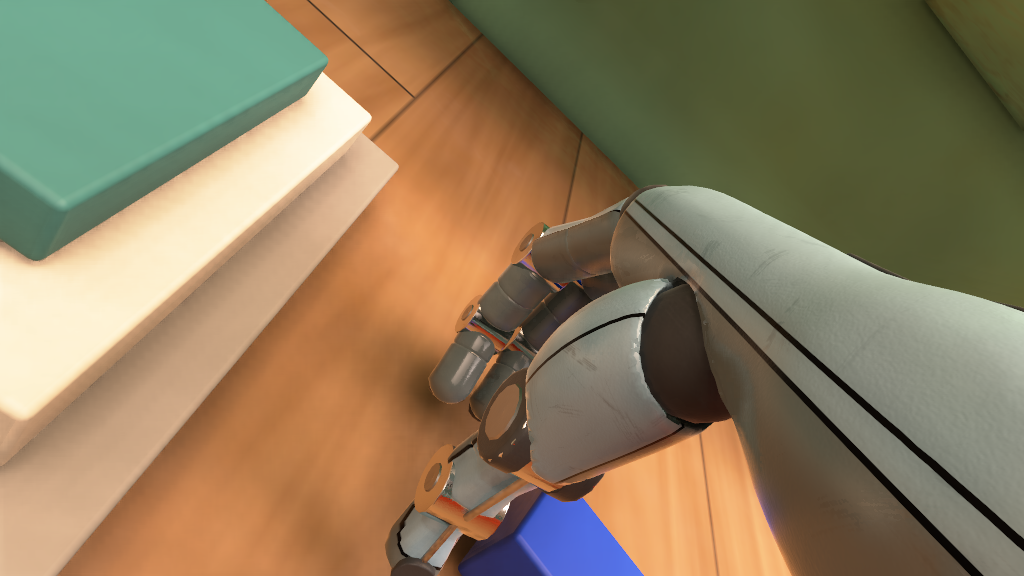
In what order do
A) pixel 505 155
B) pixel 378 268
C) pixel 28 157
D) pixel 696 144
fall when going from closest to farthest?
pixel 28 157 < pixel 378 268 < pixel 505 155 < pixel 696 144

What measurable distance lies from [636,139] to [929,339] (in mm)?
563

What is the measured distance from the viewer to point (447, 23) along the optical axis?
1.720ft

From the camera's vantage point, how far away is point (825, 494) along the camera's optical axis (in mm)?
64

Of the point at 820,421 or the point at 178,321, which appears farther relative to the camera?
the point at 178,321

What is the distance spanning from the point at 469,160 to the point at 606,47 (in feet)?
0.797

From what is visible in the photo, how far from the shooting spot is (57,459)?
124mm

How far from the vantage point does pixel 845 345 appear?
0.071m

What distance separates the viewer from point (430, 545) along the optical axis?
16.2 cm

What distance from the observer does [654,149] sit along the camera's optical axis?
60.6 cm

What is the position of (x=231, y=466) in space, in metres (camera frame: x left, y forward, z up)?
(0.077, 0.174, -0.049)

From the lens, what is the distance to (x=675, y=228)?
123mm

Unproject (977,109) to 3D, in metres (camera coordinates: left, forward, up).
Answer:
(-0.400, 0.543, 0.154)

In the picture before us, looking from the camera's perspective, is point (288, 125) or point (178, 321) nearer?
point (178, 321)

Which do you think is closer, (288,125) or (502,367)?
(288,125)

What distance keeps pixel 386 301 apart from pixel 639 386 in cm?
17.0

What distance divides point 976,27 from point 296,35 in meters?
0.475

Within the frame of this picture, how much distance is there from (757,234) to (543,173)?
1.229 feet

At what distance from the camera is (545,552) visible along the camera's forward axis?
194mm

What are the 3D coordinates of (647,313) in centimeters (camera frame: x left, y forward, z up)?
(-2.4, 11.1, -0.4)

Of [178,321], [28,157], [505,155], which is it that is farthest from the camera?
[505,155]

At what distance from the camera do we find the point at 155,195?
0.151 meters

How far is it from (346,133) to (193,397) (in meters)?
0.111
